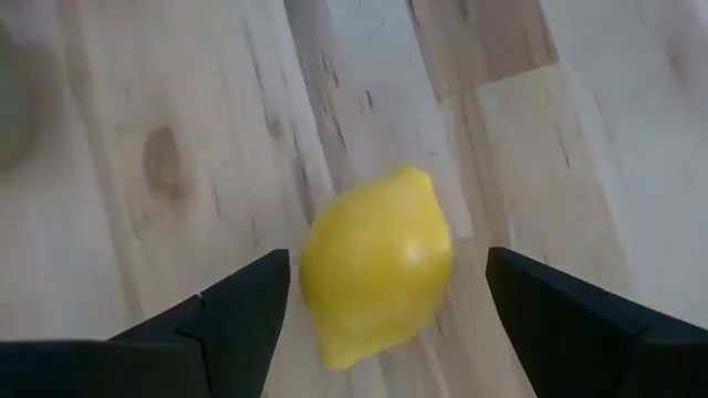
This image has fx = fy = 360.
Seen from the camera, the lemon seen at [376, 265] lies at a depth of 95 millimeters.
Between the spot at [349, 232] and the spot at [297, 287], the one lying at greater depth is the spot at [297, 287].
Along the camera's viewing axis, the spot at [589, 43] is 121 millimeters out.
The distance from the camera to the spot at [224, 45] is 142 millimeters.
The distance between the lens and the spot at [409, 118] is 129 millimeters.
